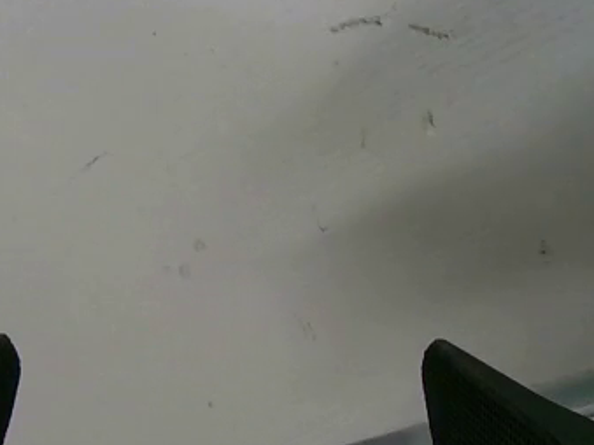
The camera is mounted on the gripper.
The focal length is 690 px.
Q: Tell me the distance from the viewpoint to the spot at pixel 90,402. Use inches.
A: It's about 12.5 inches away.
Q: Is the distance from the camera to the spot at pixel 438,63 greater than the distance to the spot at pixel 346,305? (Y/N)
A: N
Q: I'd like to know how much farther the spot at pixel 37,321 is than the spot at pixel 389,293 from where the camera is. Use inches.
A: That's about 2.3 inches.
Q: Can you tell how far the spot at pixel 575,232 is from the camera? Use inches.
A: Its depth is about 8.5 inches.
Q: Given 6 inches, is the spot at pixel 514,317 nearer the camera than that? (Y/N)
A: N
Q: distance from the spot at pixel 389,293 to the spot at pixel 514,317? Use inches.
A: Roughly 1.7 inches in a straight line.
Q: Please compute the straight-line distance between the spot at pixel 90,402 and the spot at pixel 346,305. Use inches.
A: It comes to 5.7 inches.
